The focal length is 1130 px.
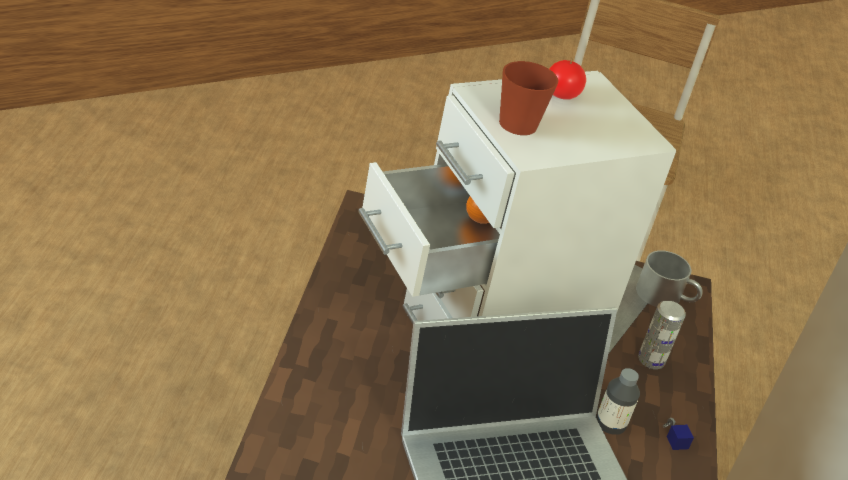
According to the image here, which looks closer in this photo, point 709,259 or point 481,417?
point 481,417

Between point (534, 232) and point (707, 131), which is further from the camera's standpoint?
point (707, 131)

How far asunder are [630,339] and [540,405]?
0.327m

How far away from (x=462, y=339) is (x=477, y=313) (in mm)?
74

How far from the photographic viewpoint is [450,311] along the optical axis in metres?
1.946

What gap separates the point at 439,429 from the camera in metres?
1.893

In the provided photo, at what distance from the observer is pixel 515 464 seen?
1867mm

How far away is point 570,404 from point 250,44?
110.11 inches

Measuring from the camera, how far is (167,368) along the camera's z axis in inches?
125.86

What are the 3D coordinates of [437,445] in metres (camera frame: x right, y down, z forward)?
(0.022, 0.341, 1.871)

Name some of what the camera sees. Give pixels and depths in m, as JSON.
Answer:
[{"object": "cup", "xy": [522, 101], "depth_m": 1.716}, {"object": "laptop", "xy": [509, 397], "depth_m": 1.907}]

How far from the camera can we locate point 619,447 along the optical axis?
6.408 feet

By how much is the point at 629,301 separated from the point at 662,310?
0.215m

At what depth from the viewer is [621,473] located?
6.205 ft

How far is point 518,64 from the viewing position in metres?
1.762

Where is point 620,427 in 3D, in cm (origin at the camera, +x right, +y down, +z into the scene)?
(34.3, 32.7, 196.5)

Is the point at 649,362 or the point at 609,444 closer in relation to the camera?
the point at 609,444

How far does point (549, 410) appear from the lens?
6.389 ft
